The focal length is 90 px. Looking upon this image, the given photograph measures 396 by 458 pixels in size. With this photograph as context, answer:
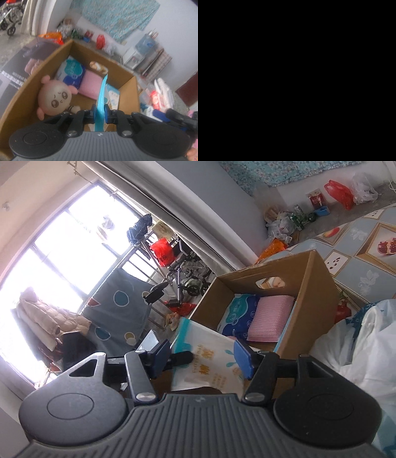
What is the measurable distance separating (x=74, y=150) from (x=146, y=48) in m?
1.798

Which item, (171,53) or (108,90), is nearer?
(108,90)

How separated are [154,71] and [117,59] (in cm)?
89.1

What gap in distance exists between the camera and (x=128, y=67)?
1795mm

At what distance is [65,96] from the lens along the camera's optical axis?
224mm

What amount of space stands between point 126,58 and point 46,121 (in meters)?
1.852

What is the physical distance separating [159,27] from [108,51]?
1.167 m

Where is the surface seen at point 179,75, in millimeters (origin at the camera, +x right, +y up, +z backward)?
(2267, 249, -1910)

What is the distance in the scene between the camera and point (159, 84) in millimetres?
648

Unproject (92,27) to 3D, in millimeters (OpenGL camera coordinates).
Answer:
(-124, 1066, -1493)

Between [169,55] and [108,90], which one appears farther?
[169,55]

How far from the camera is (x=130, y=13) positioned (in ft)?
4.005

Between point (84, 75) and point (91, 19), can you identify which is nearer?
point (84, 75)

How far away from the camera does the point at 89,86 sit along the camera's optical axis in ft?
1.076

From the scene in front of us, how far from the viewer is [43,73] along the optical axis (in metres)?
0.189

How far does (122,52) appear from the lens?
6.009ft

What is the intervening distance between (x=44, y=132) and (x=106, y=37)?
1.838m

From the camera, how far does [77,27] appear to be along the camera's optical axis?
4.924ft

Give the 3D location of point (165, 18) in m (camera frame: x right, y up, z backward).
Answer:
(1.262, 1.253, -1.094)

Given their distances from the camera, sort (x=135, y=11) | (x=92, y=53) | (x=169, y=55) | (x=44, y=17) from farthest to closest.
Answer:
1. (x=169, y=55)
2. (x=135, y=11)
3. (x=44, y=17)
4. (x=92, y=53)

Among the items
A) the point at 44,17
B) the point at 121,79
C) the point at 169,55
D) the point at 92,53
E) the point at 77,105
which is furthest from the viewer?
the point at 169,55

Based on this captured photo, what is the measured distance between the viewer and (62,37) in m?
1.276

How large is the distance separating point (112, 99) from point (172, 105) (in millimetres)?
558
